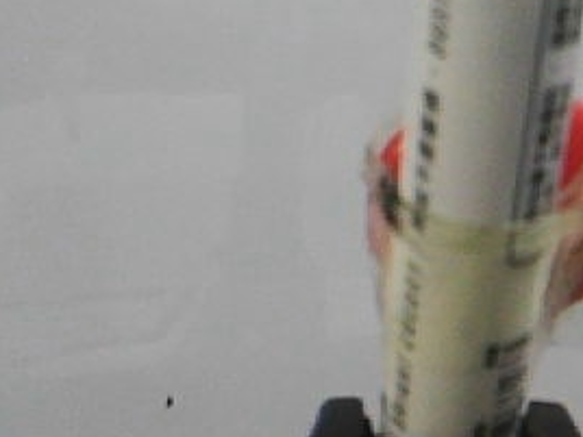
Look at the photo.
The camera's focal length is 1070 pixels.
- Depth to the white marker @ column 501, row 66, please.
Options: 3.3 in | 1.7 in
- 3.3 in
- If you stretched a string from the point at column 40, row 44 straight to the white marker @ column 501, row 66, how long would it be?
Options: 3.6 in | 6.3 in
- 6.3 in
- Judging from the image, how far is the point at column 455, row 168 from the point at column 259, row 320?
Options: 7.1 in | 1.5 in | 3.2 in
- 7.1 in
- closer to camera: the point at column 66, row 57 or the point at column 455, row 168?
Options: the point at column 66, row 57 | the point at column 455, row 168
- the point at column 455, row 168
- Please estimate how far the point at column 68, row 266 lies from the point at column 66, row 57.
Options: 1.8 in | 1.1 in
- 1.8 in
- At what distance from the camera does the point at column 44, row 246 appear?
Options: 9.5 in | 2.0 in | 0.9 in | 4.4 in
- 9.5 in
